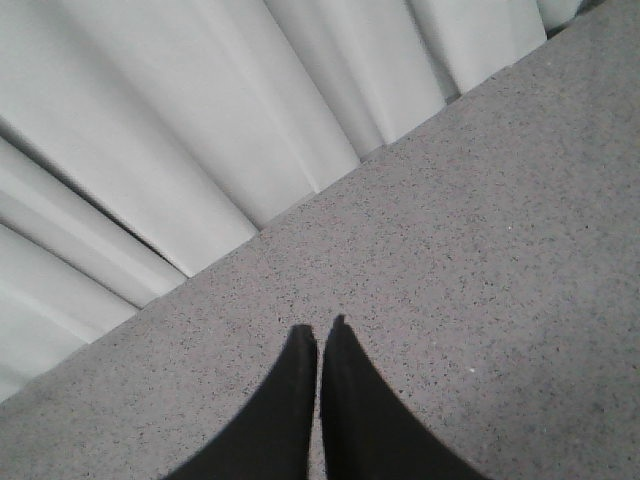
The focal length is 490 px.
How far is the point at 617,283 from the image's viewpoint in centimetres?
41.6

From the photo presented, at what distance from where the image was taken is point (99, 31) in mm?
443

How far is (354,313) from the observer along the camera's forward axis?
0.50 m

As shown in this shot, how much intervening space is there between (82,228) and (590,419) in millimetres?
489

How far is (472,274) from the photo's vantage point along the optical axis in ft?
1.55

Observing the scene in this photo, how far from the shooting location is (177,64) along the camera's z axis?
0.48 m

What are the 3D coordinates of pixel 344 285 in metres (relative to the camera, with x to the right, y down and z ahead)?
(0.025, 0.069, 0.523)

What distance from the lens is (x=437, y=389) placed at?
16.59 inches

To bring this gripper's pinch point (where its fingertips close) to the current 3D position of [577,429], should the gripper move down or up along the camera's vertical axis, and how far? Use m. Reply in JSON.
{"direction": "down", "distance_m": 0.120}

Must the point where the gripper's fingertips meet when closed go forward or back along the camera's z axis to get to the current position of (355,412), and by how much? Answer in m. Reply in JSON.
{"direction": "back", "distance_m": 0.039}

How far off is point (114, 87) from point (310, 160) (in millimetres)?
218

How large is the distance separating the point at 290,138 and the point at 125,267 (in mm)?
243

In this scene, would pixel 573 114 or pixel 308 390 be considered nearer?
pixel 308 390

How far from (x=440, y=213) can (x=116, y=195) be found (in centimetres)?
33.9

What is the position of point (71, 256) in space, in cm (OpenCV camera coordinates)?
(-27.4, 4.0, 54.6)

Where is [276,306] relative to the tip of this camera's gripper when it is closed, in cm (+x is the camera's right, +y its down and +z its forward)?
(-4.8, 6.2, 42.4)

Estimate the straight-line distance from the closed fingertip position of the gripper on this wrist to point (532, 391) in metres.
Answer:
0.34

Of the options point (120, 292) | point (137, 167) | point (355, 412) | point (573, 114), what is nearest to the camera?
point (355, 412)

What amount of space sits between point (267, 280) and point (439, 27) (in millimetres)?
345

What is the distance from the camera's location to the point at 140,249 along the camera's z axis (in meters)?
0.57

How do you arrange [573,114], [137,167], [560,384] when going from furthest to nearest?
[573,114] → [137,167] → [560,384]

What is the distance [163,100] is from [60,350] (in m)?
0.34

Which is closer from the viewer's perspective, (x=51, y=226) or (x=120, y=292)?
(x=51, y=226)

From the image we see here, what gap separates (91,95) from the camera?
0.45 m

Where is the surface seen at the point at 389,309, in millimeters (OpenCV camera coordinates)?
(68, 88, 485)

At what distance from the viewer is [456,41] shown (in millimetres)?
567

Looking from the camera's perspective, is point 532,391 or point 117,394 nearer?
point 532,391
